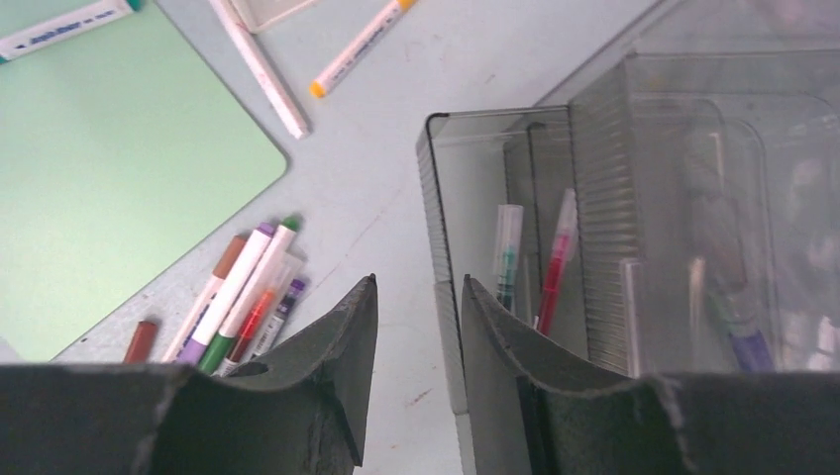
To place a caption next to the white marker near (325, 83) inside the gap between the white marker near (325, 83) and the gripper, should it sit to the right or left of the white marker near (325, 83)? Format: JSON
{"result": "right"}
Suppose each object is pasted where the other one was. Is the white marker near (325, 83) now to the right or left of the red pen near (547, 314)? Format: JSON
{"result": "right"}
